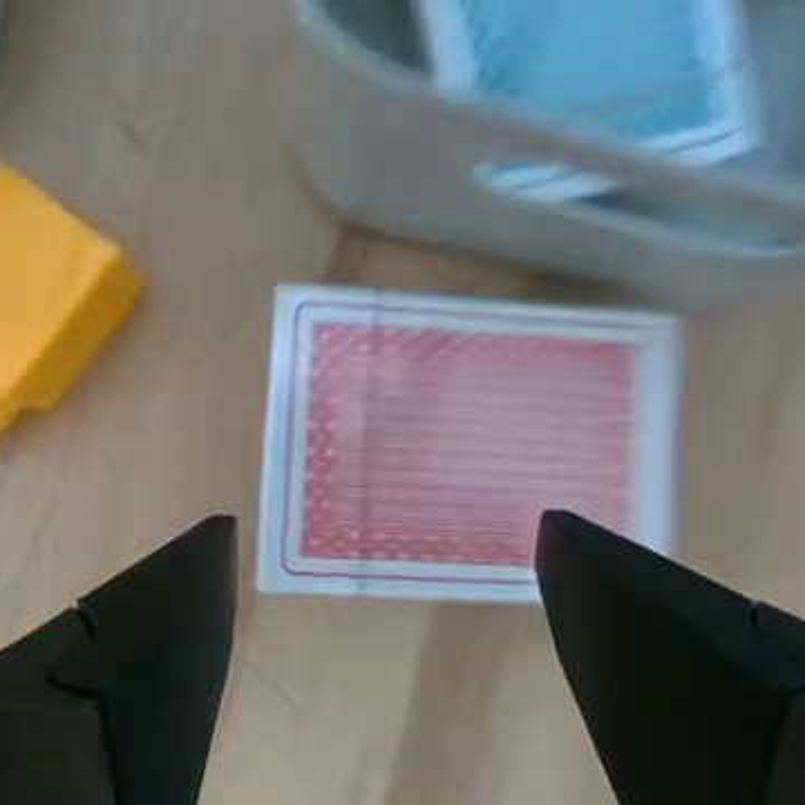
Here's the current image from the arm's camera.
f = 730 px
Compared with the yellow brick at (1, 311), which side edge of the frame is the pink card at (468, 439) farther from, right or left?
Left.

Would the pink card at (468, 439) have a bigger row number than the yellow brick at (1, 311) in an image array where row 0 is the top?
Yes.

To help a person at the camera spot the yellow brick at (1, 311), should I tell them it's left or right of the pink card at (468, 439)?
Left.

